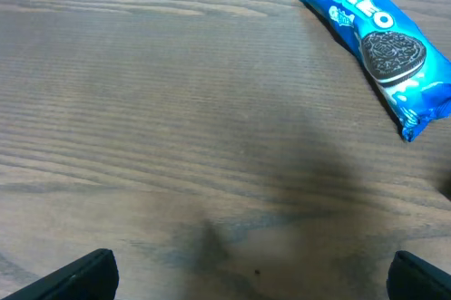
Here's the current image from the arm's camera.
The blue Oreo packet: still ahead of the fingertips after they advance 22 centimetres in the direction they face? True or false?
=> False.
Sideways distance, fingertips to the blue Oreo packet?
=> Right 11 centimetres.
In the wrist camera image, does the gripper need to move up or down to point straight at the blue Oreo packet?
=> Up.
